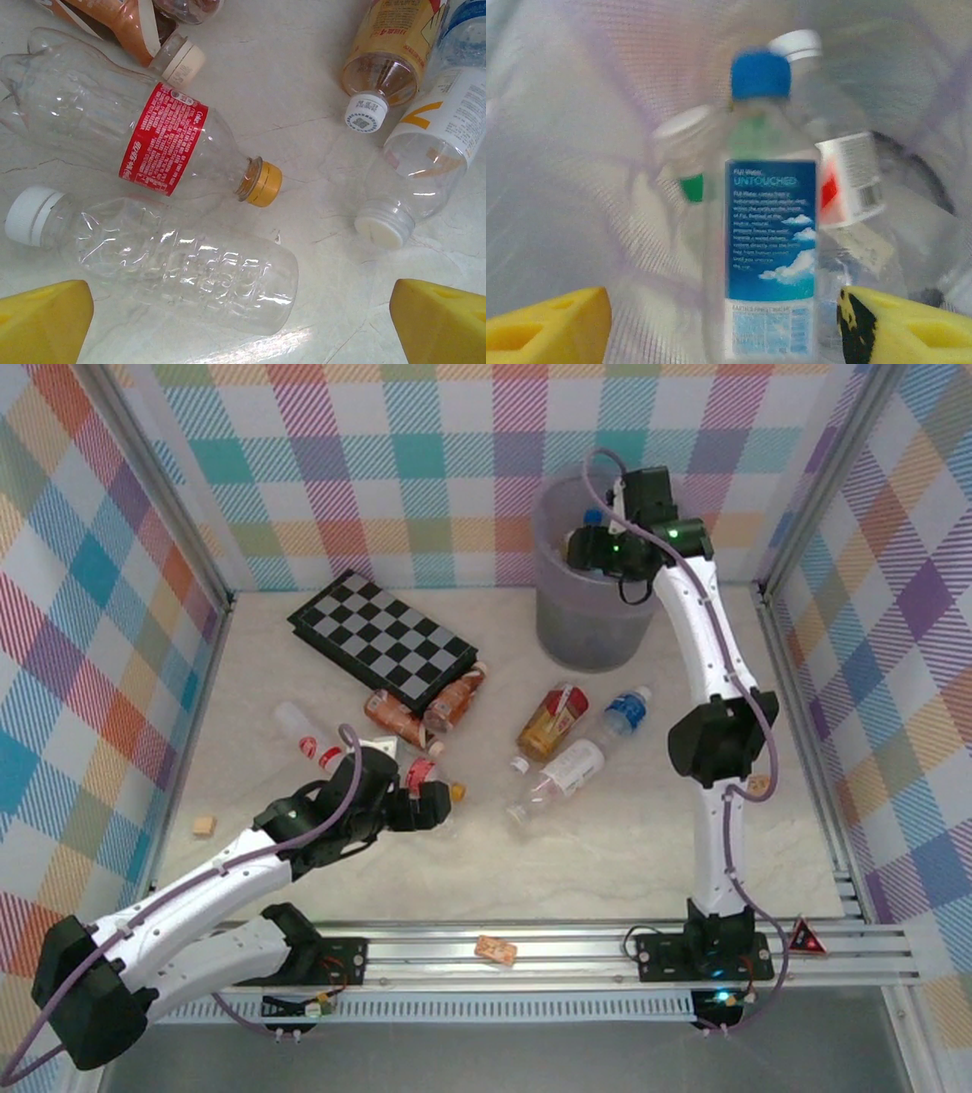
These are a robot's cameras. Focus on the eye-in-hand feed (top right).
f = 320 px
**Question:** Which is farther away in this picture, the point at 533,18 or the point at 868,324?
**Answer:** point at 533,18

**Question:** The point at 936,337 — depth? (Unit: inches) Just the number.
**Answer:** 2.8

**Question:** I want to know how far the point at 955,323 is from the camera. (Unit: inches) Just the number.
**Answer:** 2.7

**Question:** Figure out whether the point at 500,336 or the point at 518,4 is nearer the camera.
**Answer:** point at 500,336

